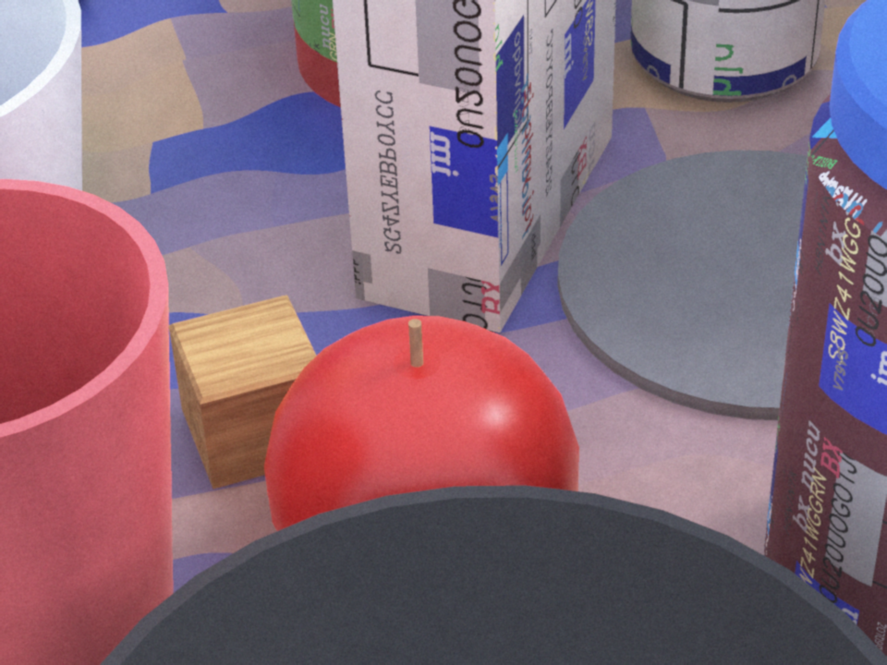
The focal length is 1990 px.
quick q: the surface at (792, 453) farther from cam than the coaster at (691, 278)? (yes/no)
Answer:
no
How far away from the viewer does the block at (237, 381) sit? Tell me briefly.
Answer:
The block at (237, 381) sits about 42.7 cm away.
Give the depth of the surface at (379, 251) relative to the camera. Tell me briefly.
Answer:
47.6 cm, roughly.
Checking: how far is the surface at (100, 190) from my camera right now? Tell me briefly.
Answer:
I'd say 52.7 cm.
